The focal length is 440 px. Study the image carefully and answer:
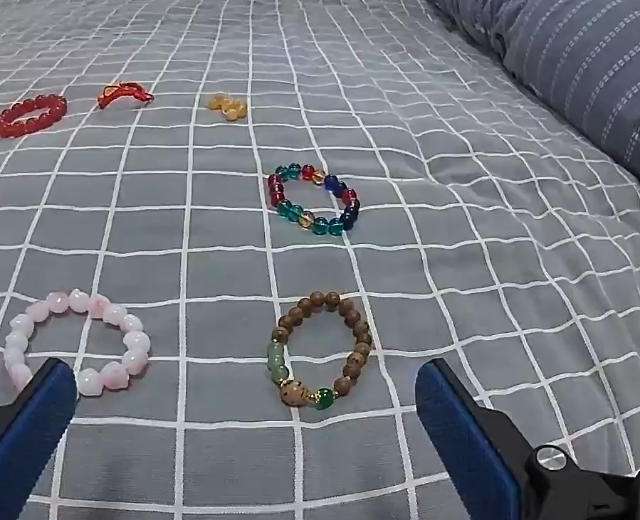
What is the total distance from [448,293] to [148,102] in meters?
0.31

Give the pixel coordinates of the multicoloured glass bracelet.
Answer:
(315, 199)

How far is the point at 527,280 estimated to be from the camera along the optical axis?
0.28 meters

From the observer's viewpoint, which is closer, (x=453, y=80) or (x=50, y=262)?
(x=50, y=262)

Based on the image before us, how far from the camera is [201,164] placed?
0.31 metres

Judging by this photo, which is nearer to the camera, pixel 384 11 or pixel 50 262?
pixel 50 262

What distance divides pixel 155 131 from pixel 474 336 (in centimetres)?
28.3

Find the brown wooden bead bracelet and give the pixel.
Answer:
(321, 348)

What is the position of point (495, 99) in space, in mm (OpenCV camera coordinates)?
(236, -205, 516)

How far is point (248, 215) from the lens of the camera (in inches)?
10.88

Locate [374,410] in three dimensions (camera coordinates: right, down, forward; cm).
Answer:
(2.7, 6.9, 19.5)

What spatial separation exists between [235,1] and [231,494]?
844 mm

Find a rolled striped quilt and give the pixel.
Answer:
(616, 53)

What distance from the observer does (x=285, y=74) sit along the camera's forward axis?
473mm

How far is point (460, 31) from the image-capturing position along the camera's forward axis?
0.81 m

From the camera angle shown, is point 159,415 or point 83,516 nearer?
point 83,516

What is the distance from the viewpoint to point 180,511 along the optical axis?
144mm

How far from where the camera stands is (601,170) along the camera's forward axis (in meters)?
0.40

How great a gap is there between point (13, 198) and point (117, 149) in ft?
0.30

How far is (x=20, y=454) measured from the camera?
0.225 feet
